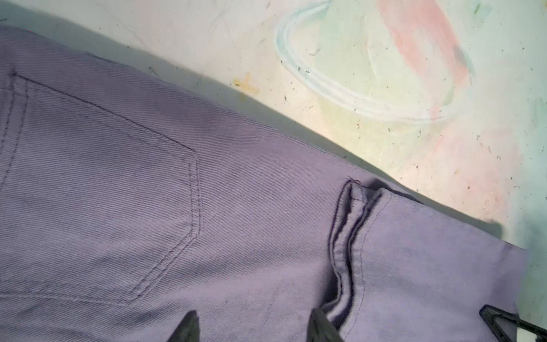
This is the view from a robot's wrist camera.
Work out how far the point at (68, 75) is from the camera's viewpoint. In mm, please.
The depth is 143 millimeters.
Tell me if the point at (150, 195) is nearer to the camera than 300 millimeters. (Y/N)
Y.
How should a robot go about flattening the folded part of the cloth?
Pinch the folded edge, lift gently, and unfold it.
Camera distance of the back pocket at (89, 188) (mm)?
The camera is 145 millimeters from the back pocket at (89, 188).
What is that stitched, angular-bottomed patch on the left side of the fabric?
It looks like a pocket sewn onto the garment.
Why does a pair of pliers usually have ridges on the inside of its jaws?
The ridges add grip so that whatever is being held is less likely to slip.
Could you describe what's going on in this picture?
A purplish-grey garment with visible stitching lies across a pale, paint-smudged surface, with part of it folded over toward the right. Two dark tips that look like gripper fingers poke in at the bottom edge, and a small black object sits near the lower right corner.
